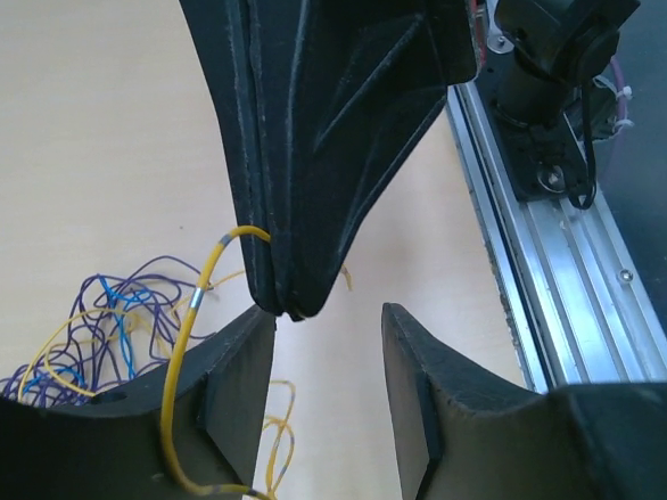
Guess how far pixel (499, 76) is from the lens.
42.6 centimetres
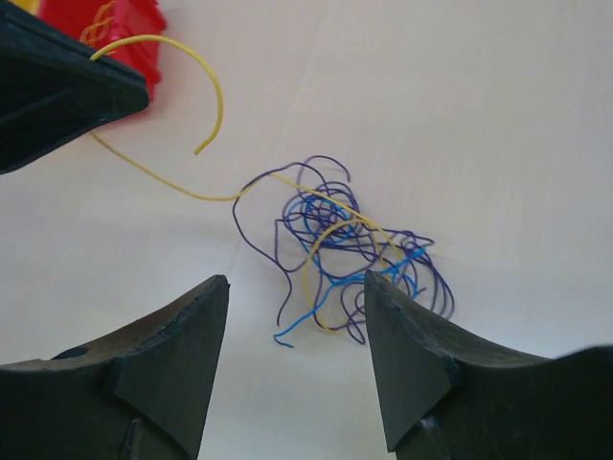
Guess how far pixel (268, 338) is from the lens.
30.6 centimetres
